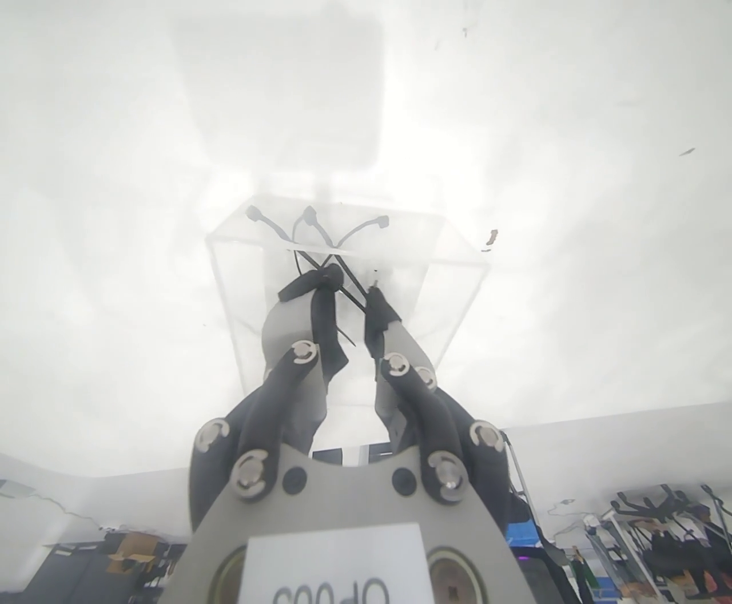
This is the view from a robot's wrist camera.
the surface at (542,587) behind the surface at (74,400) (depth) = 3 ft
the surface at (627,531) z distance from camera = 9 ft
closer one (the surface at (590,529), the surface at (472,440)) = the surface at (472,440)
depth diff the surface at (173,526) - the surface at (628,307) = 10 ft
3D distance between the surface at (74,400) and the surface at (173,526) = 15 ft
